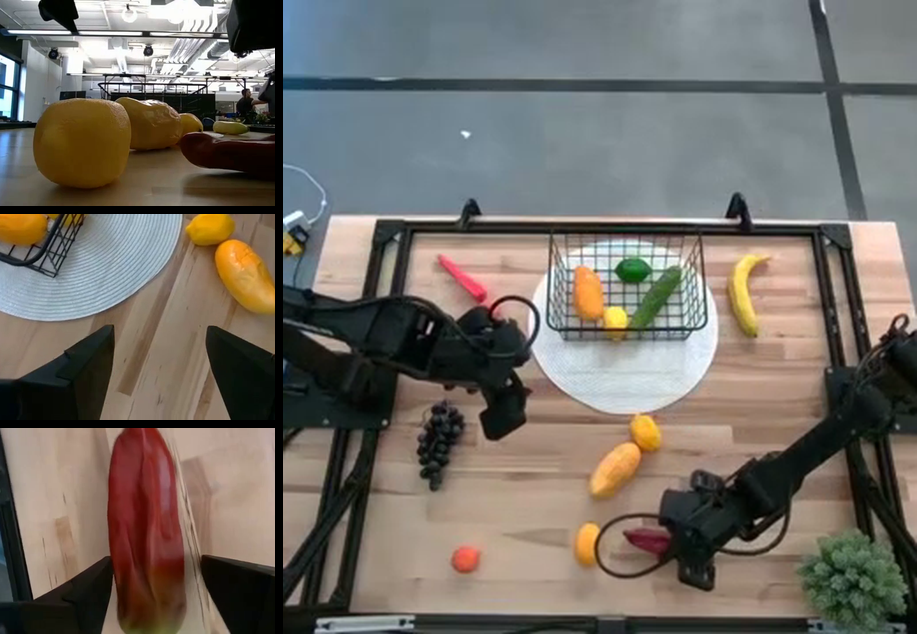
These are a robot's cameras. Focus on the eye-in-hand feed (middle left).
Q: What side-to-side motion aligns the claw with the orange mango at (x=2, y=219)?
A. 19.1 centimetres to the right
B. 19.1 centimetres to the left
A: B. 19.1 centimetres to the left
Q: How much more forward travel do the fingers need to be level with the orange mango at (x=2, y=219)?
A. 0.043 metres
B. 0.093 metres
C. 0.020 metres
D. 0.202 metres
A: D. 0.202 metres
